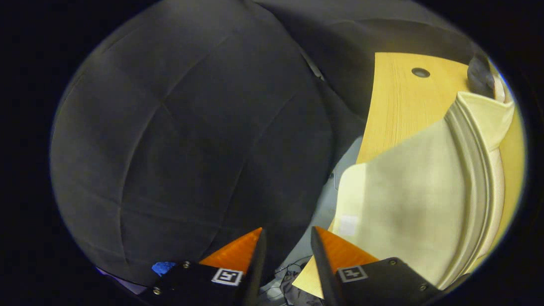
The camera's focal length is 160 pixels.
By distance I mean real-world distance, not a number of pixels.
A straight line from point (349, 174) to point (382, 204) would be 89 millimeters long.
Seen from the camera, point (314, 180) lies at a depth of 716 millimeters.
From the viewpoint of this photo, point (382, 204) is 210 millimeters away.
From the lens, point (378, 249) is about 172 millimeters away.
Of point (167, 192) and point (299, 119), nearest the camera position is point (167, 192).
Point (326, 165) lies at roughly 751 millimeters from the camera.
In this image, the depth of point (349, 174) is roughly 275 millimeters.
